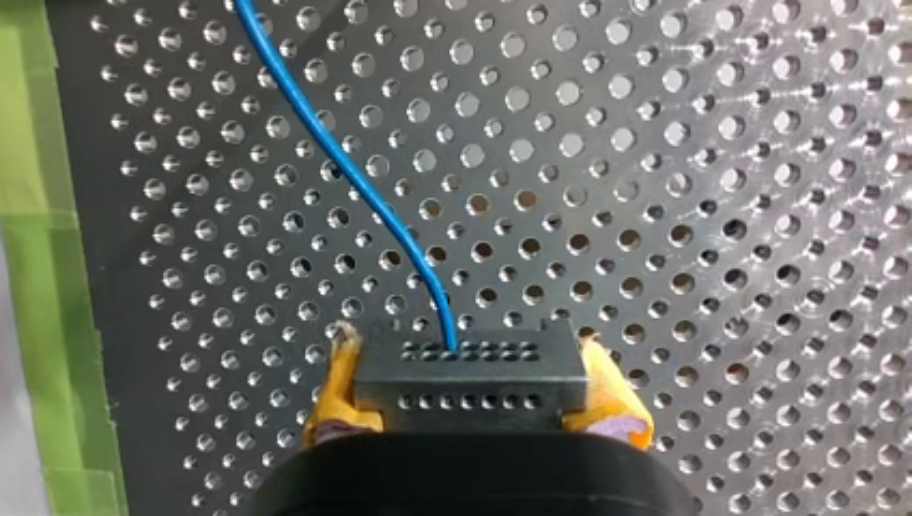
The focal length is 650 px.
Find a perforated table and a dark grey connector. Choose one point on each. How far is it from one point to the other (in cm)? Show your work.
Perforated table: at (697, 216), depth: about 25.9 cm
Dark grey connector: at (474, 381), depth: about 12.3 cm
Difference in the image plane: about 10.2 cm
Depth difference = 25.9 - 12.3 = 13.6 cm
Total distance = sqrt(difference in the image plane^2 + depth difference^2) = sqrt(10.2^2 + 13.6^2) = 17.0 cm
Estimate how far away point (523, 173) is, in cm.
26.4
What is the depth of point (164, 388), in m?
0.307
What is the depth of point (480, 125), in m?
0.262
